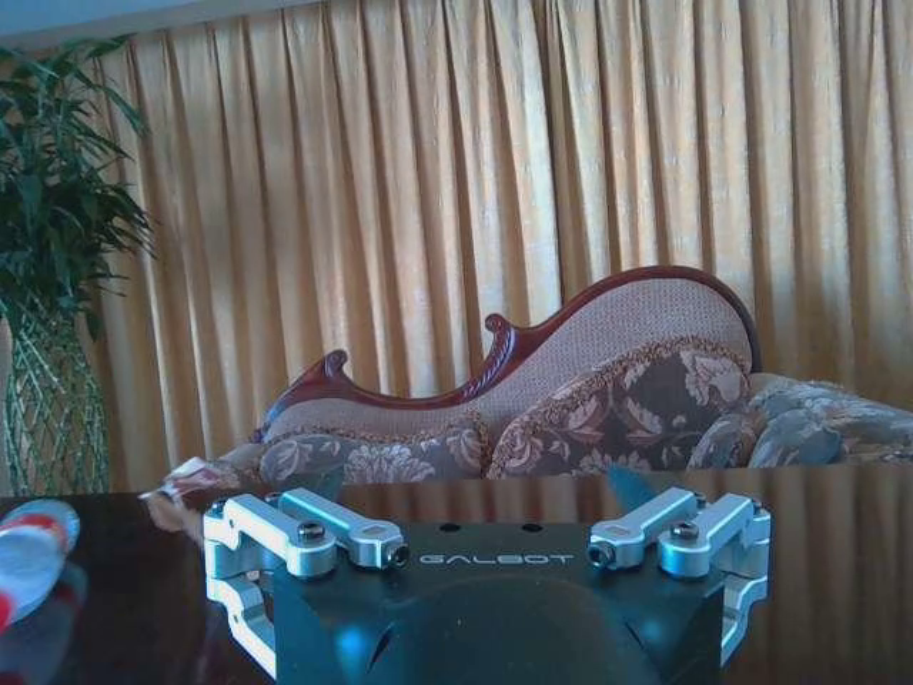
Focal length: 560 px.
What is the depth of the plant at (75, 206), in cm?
190.3
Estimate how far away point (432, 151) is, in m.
2.356
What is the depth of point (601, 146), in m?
2.284
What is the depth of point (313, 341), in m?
2.534
